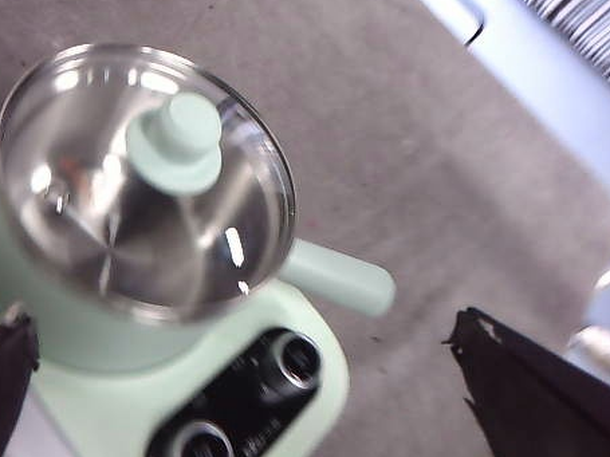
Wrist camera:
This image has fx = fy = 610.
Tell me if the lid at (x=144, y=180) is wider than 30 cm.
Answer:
Nope.
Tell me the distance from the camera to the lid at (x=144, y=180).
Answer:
28.4 cm.
